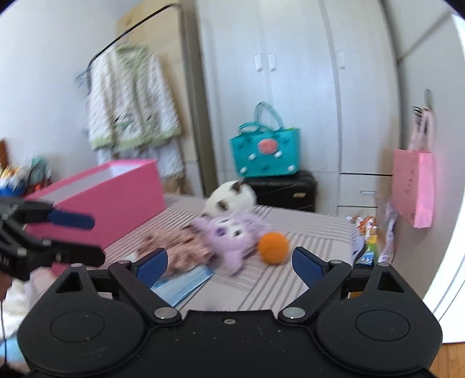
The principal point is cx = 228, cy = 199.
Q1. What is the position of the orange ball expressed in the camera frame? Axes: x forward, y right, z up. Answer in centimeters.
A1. 25.7, 5.4, -5.3

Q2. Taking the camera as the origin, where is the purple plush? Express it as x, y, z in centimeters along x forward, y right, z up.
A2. 27.9, 0.5, -4.5

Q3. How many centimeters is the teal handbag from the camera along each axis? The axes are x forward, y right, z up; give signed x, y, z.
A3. 93.2, 15.4, 22.3

